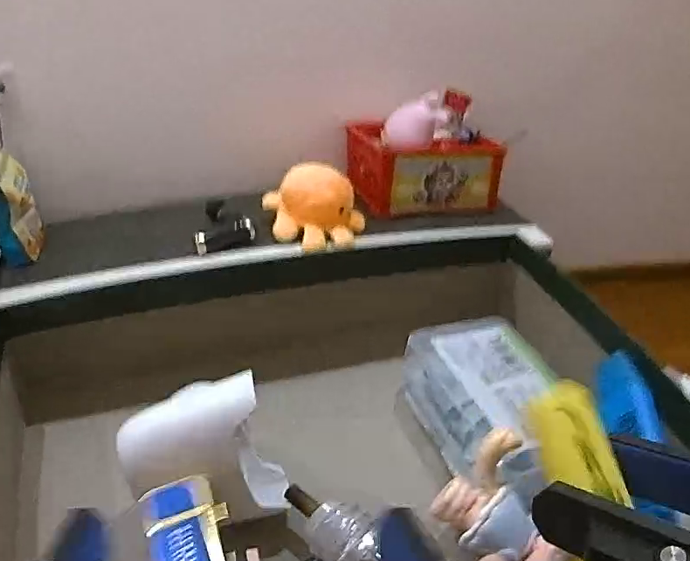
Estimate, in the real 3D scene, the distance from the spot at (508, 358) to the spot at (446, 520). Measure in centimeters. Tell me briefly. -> Estimated: 9.2 centimetres.
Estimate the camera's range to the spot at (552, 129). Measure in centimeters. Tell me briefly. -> Close to 149.1 centimetres.
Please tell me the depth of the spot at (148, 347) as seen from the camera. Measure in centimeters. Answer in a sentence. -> It's 24.2 centimetres away.
